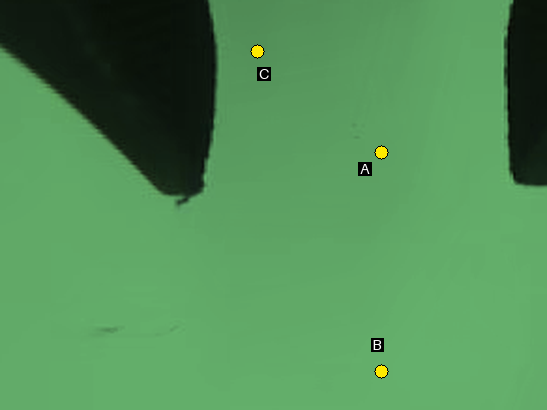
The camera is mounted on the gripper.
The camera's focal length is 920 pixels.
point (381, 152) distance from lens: 344 mm
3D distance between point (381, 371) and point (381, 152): 103 mm
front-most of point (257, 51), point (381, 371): point (257, 51)
